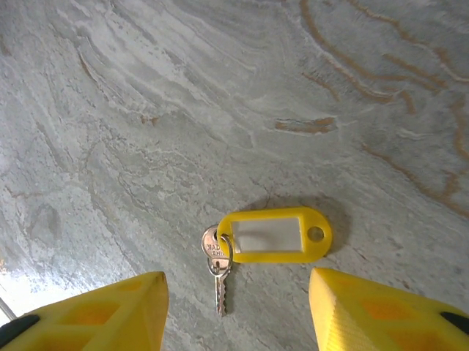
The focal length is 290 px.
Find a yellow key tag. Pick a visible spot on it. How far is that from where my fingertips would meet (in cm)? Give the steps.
Where the fingertips would meet: pixel (238, 284), depth: about 9.3 cm
Yellow key tag: pixel (279, 235), depth: about 11.6 cm
Ahead = object depth - fingertip depth = 11.6 - 9.3 = 2.3 cm
Right of the fingertips: about 1.7 cm
Down from the fingertips: about -1.1 cm
Total distance = sqrt(ahead^2 + right^2 + down^2) = sqrt(2.3^2 + 1.7^2 + (-1.1)^2) = 3.1 cm
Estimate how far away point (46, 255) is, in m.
0.192
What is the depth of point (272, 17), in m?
0.117
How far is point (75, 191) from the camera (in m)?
0.176
